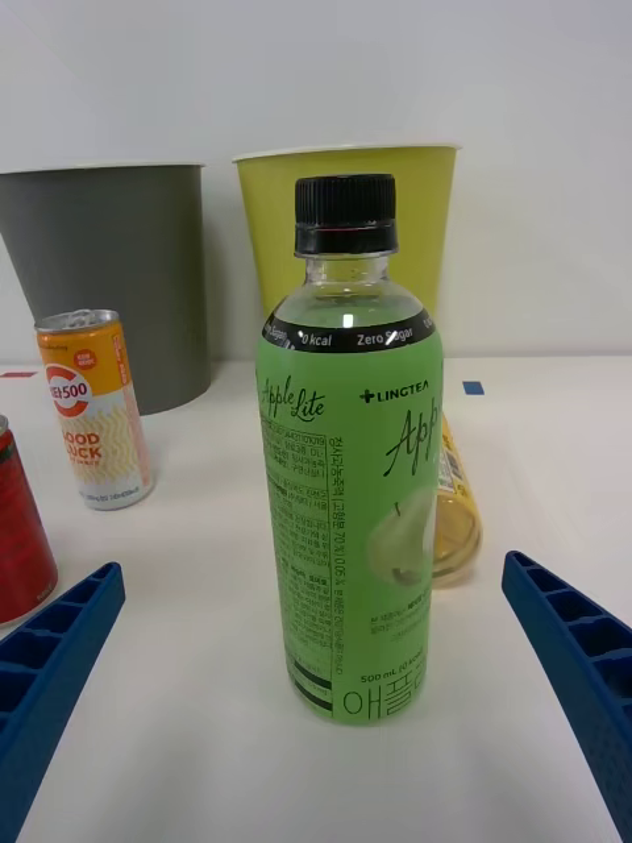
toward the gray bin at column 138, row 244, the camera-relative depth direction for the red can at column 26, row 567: farther
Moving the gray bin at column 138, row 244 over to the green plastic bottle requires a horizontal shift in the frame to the right.
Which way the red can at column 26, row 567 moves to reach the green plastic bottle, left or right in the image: right.
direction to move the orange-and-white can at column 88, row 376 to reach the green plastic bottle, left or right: right
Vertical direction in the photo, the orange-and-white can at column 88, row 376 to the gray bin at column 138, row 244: up.
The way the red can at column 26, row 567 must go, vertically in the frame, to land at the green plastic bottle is up.
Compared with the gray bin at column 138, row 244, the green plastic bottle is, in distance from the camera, closer.
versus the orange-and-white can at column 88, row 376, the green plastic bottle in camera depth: closer
